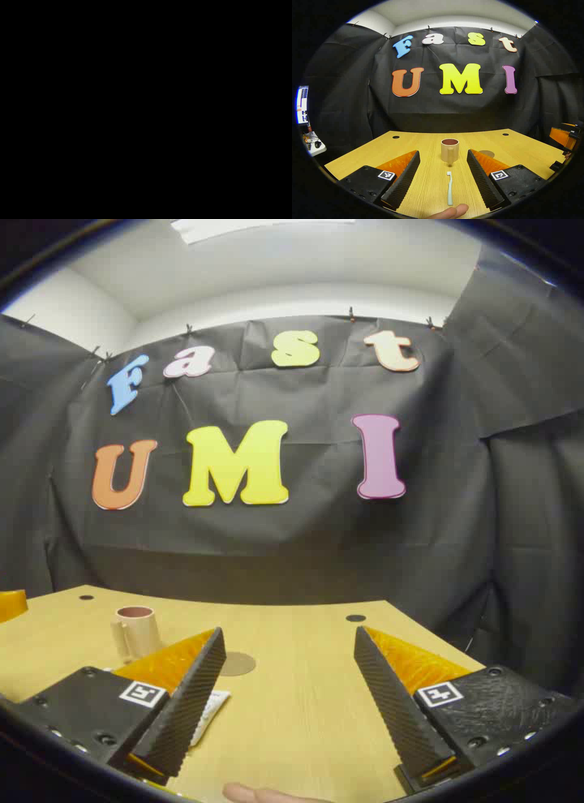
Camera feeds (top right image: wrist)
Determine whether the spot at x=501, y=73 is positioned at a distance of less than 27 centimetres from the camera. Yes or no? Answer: No
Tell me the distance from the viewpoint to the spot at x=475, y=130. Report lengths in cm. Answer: I'd say 72.1 centimetres.
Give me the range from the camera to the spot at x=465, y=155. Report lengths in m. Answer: It's 0.374 metres away.
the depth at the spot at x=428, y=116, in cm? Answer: Depth: 72.8 centimetres.
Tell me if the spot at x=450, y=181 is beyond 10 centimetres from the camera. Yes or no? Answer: Yes
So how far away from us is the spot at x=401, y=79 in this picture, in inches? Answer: It's about 29.1 inches away.
